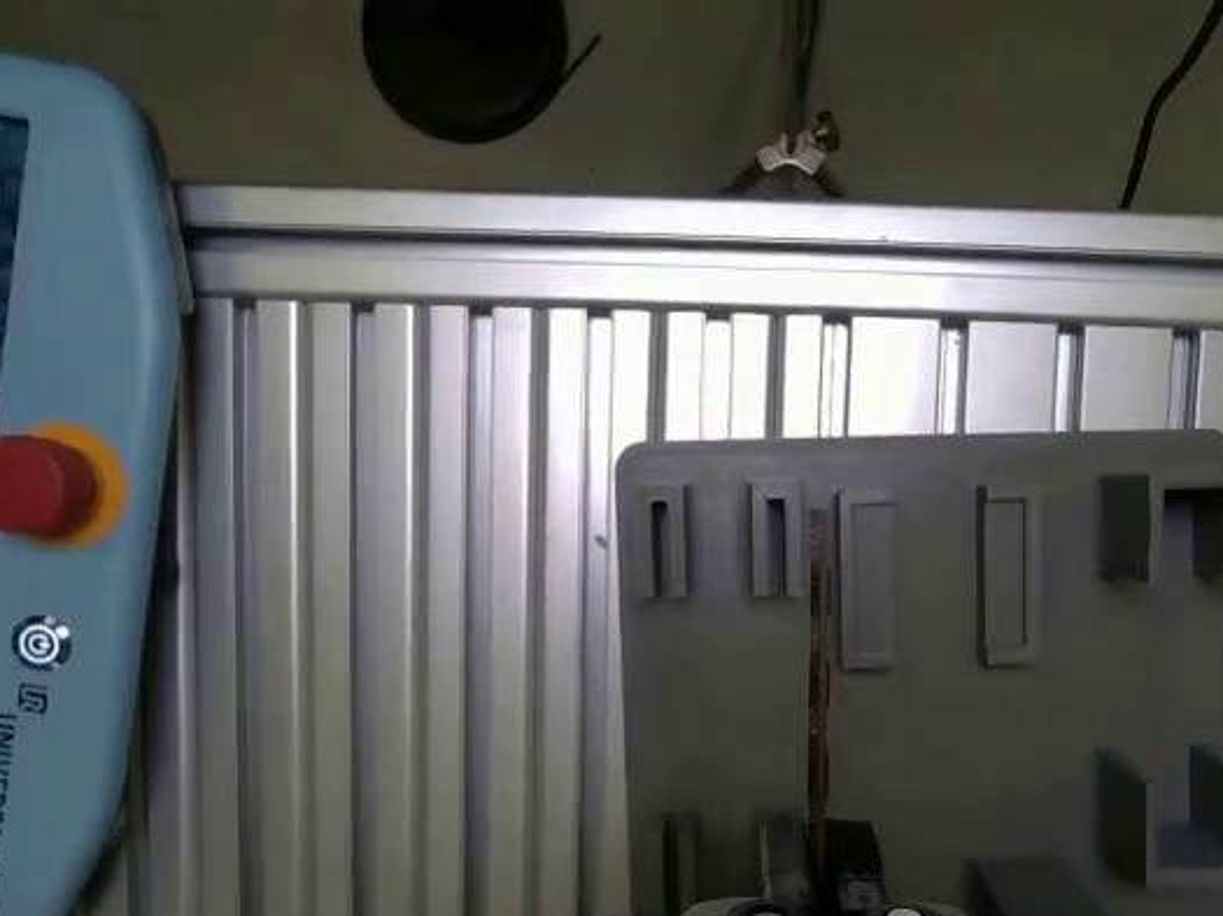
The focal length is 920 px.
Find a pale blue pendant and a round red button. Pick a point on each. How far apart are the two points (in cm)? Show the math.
Pale blue pendant: at (61, 586), depth ≈ 27.9 cm
Round red button: at (38, 488), depth ≈ 26.0 cm
Gap across the image ≈ 2.9 cm
Depth gap = 27.9 - 26.0 = 1.9 cm
Total distance = √(gap across the image² + depth gap²) = √(2.9² + 1.9²) = 3.5 cm
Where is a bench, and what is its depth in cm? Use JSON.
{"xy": [413, 586], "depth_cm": 31.4}
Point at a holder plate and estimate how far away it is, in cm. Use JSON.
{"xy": [970, 726], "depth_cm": 31.1}
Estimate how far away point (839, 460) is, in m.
0.30
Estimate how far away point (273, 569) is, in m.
0.31
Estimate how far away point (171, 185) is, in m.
0.30
